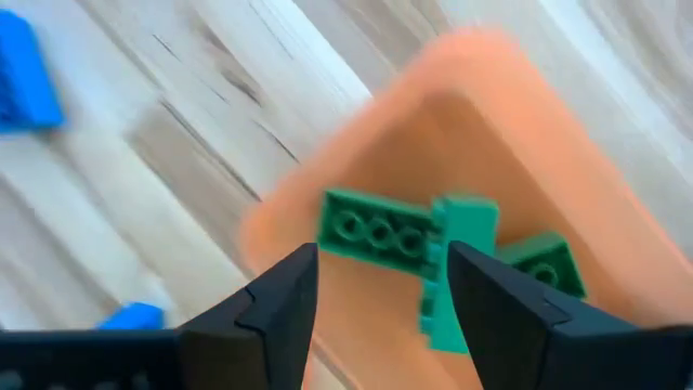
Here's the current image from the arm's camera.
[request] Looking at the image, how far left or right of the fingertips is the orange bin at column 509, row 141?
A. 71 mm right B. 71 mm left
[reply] A
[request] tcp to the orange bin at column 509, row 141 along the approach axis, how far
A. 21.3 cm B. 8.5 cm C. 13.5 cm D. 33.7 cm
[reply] B
